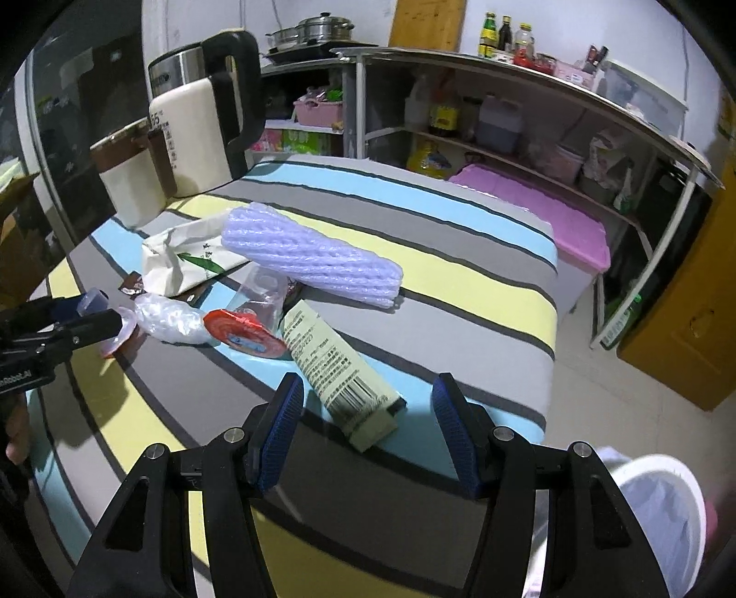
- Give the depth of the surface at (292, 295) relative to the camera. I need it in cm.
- The camera is 18 cm from the surface at (292, 295).
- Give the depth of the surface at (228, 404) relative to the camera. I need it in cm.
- The camera is 14 cm from the surface at (228, 404).
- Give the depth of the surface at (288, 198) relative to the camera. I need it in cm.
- The camera is 29 cm from the surface at (288, 198).
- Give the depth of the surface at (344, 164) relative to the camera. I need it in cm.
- The camera is 34 cm from the surface at (344, 164).
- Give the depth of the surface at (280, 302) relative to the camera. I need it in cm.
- The camera is 16 cm from the surface at (280, 302).
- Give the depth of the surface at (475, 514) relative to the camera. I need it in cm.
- The camera is 10 cm from the surface at (475, 514).
